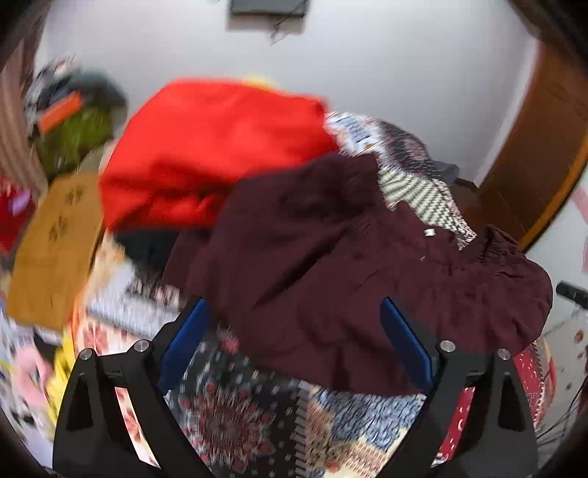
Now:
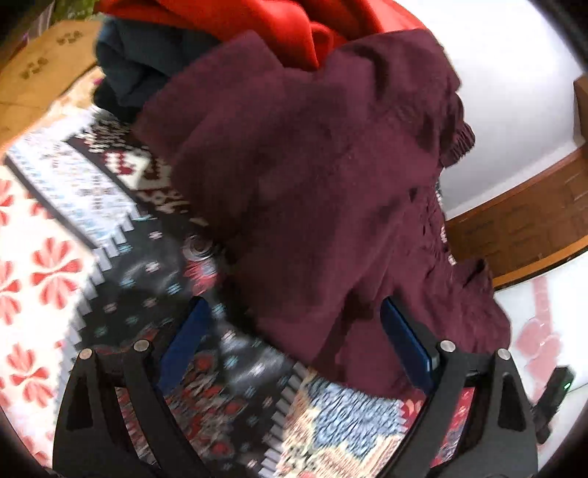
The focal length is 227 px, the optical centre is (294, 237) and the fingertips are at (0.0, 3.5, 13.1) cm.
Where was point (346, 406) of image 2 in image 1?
[359, 408]
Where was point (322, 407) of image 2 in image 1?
[336, 410]
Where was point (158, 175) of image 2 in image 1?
[184, 296]
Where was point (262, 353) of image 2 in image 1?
[277, 380]
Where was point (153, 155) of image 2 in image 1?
[180, 286]
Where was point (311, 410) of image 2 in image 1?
[327, 413]
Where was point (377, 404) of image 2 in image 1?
[394, 402]
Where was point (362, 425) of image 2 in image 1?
[380, 421]
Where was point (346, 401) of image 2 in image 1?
[359, 403]
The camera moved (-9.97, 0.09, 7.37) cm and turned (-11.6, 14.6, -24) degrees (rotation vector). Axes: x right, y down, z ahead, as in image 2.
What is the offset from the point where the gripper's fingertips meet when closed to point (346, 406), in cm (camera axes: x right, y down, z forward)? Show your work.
Match in image 1: (359, 408)
Lens distortion: too large to triangulate
Depth ≈ 15.1 cm
Right of the camera ≈ 4.4 cm
Down from the camera ≈ 14.6 cm
Offset = (right, down, depth) - fingertips = (4.4, 14.6, 15.1) - (0.0, 3.5, 13.1) = (4.4, 11.1, 2.0) cm
Between the fingers? no
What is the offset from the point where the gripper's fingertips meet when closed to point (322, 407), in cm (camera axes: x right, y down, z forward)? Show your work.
Match in image 1: (336, 410)
Lens distortion: too large to triangulate
Depth ≈ 14.2 cm
Right of the camera ≈ 2.2 cm
Down from the camera ≈ 13.5 cm
Offset = (right, down, depth) - fingertips = (2.2, 13.5, 14.2) - (0.0, 3.5, 13.1) = (2.2, 10.0, 1.1) cm
Between the fingers? no
